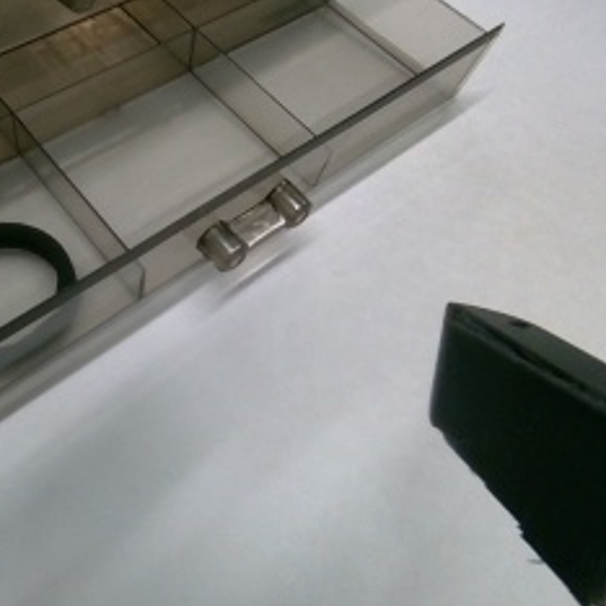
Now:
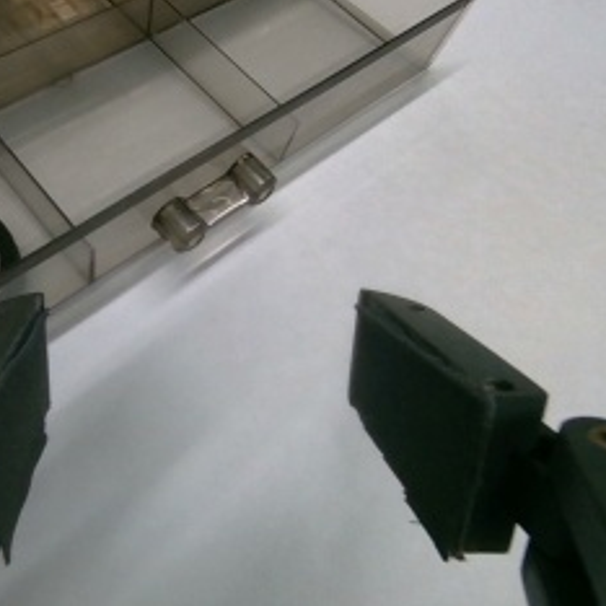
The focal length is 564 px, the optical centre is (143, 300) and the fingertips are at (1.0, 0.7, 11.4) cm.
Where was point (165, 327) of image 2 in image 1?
[205, 341]
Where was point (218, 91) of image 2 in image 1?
[254, 120]
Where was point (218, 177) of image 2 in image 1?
[257, 202]
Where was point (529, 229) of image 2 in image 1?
[554, 250]
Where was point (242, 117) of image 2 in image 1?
[278, 146]
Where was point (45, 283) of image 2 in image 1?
[97, 300]
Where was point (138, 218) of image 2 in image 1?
[185, 241]
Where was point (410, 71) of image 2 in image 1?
[438, 100]
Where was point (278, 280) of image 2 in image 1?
[313, 298]
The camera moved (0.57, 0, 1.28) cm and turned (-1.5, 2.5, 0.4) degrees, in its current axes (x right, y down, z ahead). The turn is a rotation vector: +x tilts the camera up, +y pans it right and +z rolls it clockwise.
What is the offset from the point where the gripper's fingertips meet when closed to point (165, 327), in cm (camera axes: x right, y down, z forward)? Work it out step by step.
Same point in image 1: (205, 341)
Lens distortion: small, but the shift is too small to rely on once the turn is undone
Estimated depth ~ 14.7 cm
Right of the camera = (x - centre x) * depth / focal length = (165 - 143) * 14.7 / 564 = 0.6 cm
Down from the camera = (y - centre y) * depth / focal length = (327 - 300) * 14.7 / 564 = 0.7 cm
From the fingertips = (right, down, depth) - fingertips = (0.6, 0.7, 14.7) - (1.0, 0.7, 11.4) = (-0.4, 0.0, 3.3) cm
Would the fingertips close on that exact spot? no
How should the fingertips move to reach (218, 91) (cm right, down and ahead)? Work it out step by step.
Same point in image 1: (254, 120)
Lens distortion: small
Corrected for the turn = (254, 120) rotated by (1.5, -2.5, -0.4) degrees = (228, 104)
Shift in y = 104 - 91 = 13 px
Pixels from centre = 104 - 300 = -196 px
Depth = (focal length * move down - pixels from centre * move ahead) / shift = (564 * 0 - (-196) * 1.28) / 13 = (0 - (-250.88)) / 13 = 250.88 / 13 = 19.3 cm
Right of the camera = (x - centre x) * depth / focal length = (218 - 143) * 19.3 / 564 = 2.6 cm
Down from the camera = (y - centre y) * depth / focal length = (91 - 300) * 19.3 / 564 = -7.2 cm
From the fingertips = (right, down, depth) - fingertips = (2.6, -7.2, 19.3) - (1.0, 0.7, 11.4) = (1.6, -7.9, 7.9) cm
Would the fingertips close on that exact spot? no
